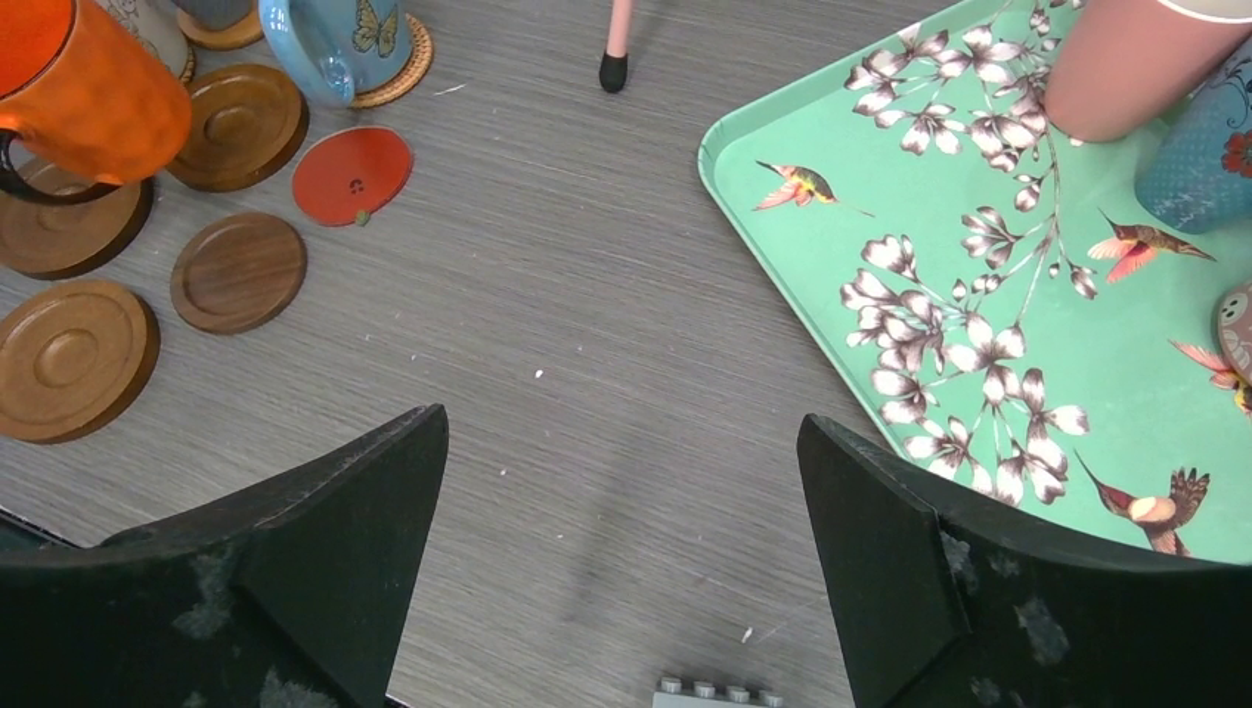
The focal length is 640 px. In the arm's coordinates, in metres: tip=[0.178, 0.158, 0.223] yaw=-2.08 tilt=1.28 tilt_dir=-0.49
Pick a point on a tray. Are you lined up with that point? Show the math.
Tray: pixel (1019, 365)
Spot straight below the gripper: (654, 538)
Offset right in the picture: about 0.213 m
Offset up in the picture: about 0.095 m
Picture right, in the arm's axes = (cos(yaw), sin(yaw)) = (cos(-2.08), sin(-2.08)) = (-0.487, -0.873)
Picture up, in the arm's axes = (-sin(yaw), cos(yaw)) = (0.873, -0.487)
Move = offset right * picture right + offset up * picture up = 0.213 * (-0.487, -0.873) + 0.095 * (0.873, -0.487) = (-0.021, -0.232) m
Goal = tip + move = (0.178, 0.158) + (-0.021, -0.232) = (0.157, -0.074) m
Distance to move = sqrt((-0.021)^2 + (-0.232)^2) = 0.233 m
Lined up (within 0.02 m)? 0.233 >= 0.02, so no
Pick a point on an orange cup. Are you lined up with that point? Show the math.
Orange cup: pixel (93, 99)
Spot straight below the gripper: (654, 538)
Offset right in the picture: about -0.285 m
Offset up in the picture: about 0.207 m
Picture right, in the arm's axes = (cos(yaw), sin(yaw)) = (cos(-2.08), sin(-2.08)) = (-0.487, -0.873)
Picture up, in the arm's axes = (-sin(yaw), cos(yaw)) = (0.873, -0.487)
Move = offset right * picture right + offset up * picture up = -0.285 * (-0.487, -0.873) + 0.207 * (0.873, -0.487) = (0.320, 0.148) m
Goal = tip + move = (0.178, 0.158) + (0.320, 0.148) = (0.498, 0.306) m
Distance to move = sqrt(0.320^2 + 0.148^2) = 0.353 m
Lined up (within 0.02 m)? 0.353 >= 0.02, so no
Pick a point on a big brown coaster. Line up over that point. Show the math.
Big brown coaster: pixel (80, 335)
Spot straight below the gripper: (654, 538)
Offset right in the picture: about -0.369 m
Offset up in the picture: about 0.126 m
Picture right, in the arm's axes = (cos(yaw), sin(yaw)) = (cos(-2.08), sin(-2.08)) = (-0.487, -0.873)
Picture up, in the arm's axes = (-sin(yaw), cos(yaw)) = (0.873, -0.487)
Move = offset right * picture right + offset up * picture up = -0.369 * (-0.487, -0.873) + 0.126 * (0.873, -0.487) = (0.290, 0.261) m
Goal = tip + move = (0.178, 0.158) + (0.290, 0.261) = (0.468, 0.419) m
Distance to move = sqrt(0.290^2 + 0.261^2) = 0.390 m
Lined up before moving (within 0.02 m)? 0.390 >= 0.02, so no
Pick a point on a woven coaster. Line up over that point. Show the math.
Woven coaster: pixel (393, 89)
Spot straight below the gripper: (654, 538)
Offset right in the picture: about -0.188 m
Offset up in the picture: about 0.319 m
Picture right, in the arm's axes = (cos(yaw), sin(yaw)) = (cos(-2.08), sin(-2.08)) = (-0.487, -0.873)
Picture up, in the arm's axes = (-sin(yaw), cos(yaw)) = (0.873, -0.487)
Move = offset right * picture right + offset up * picture up = -0.188 * (-0.487, -0.873) + 0.319 * (0.873, -0.487) = (0.370, 0.009) m
Goal = tip + move = (0.178, 0.158) + (0.370, 0.009) = (0.548, 0.167) m
Distance to move = sqrt(0.370^2 + 0.009^2) = 0.370 m
Lined up before moving (within 0.02 m)? 0.370 >= 0.02, so no
